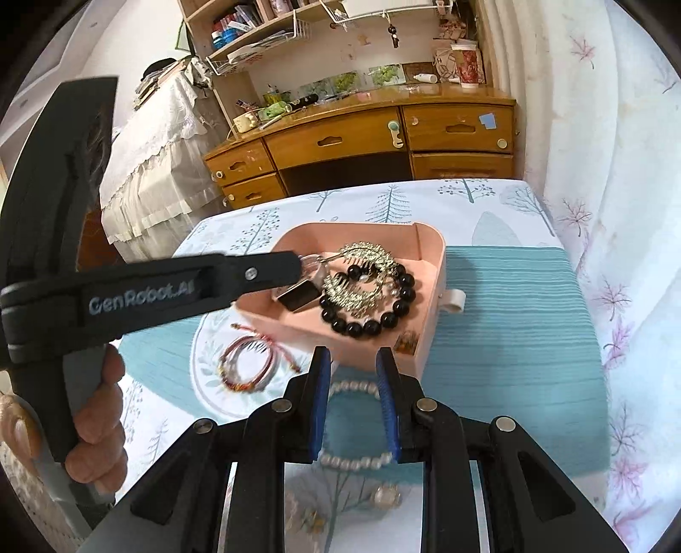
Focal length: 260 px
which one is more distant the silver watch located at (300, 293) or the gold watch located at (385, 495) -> The silver watch is the farther one.
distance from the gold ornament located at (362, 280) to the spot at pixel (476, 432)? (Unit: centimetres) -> That's roughly 20.7 centimetres.
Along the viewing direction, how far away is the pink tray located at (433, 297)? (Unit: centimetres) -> Maybe 17.6 centimetres.
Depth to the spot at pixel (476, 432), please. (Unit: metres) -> Approximately 0.064 metres.
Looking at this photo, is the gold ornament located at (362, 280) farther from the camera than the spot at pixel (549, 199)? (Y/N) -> N
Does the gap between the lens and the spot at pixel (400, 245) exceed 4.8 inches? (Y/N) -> Y
